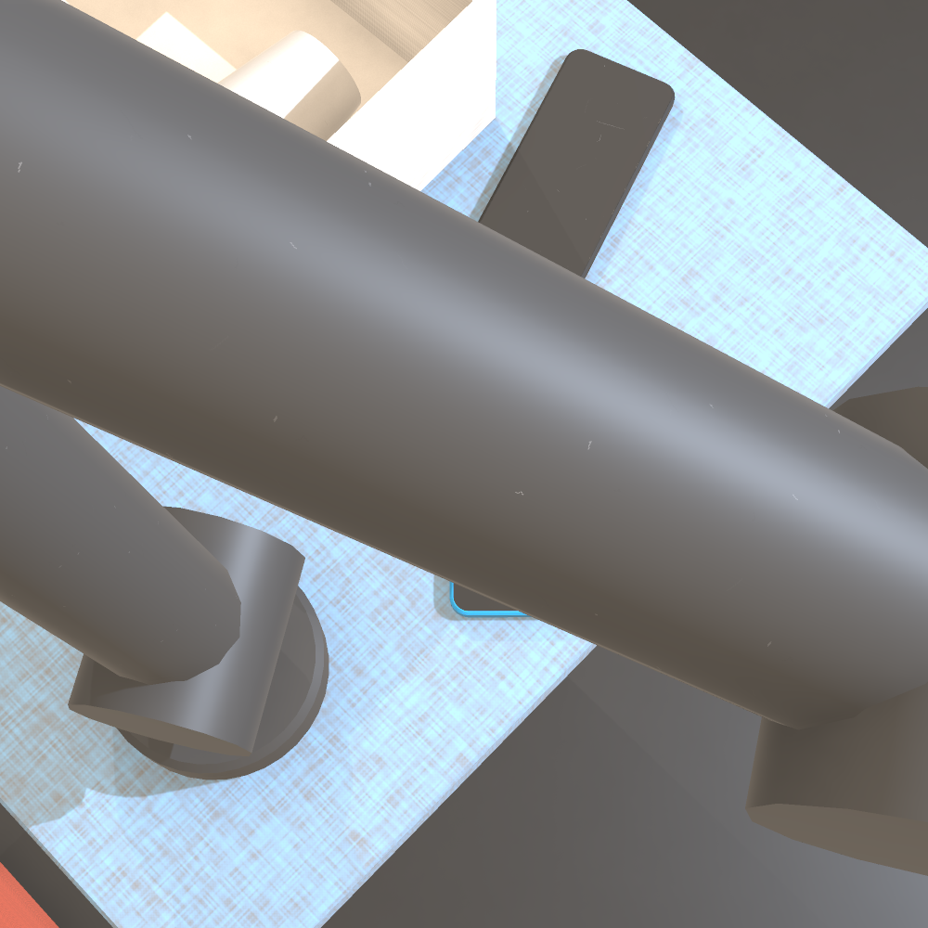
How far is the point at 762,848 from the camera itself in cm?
175.5

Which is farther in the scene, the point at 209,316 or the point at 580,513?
the point at 580,513

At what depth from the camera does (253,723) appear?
2.465 feet

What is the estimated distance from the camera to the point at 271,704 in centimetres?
82.1

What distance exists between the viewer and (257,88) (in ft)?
2.896

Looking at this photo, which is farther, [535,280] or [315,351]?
[535,280]

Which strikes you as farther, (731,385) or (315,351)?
(731,385)

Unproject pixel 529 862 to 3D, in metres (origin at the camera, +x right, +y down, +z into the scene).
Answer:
(0.070, 0.427, 1.754)

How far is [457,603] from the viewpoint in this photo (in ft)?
2.832

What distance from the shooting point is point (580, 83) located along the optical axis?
0.958 m

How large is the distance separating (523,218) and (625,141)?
77mm

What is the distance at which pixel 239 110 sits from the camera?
0.957ft

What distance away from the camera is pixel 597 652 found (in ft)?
5.979

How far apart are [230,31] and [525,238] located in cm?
22.4

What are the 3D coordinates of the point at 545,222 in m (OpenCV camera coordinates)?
(0.046, -0.138, 0.931)

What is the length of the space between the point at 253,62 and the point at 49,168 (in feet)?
2.156

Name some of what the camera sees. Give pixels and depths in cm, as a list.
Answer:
- phone (579, 160): 94.2 cm

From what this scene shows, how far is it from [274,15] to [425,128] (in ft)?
0.514
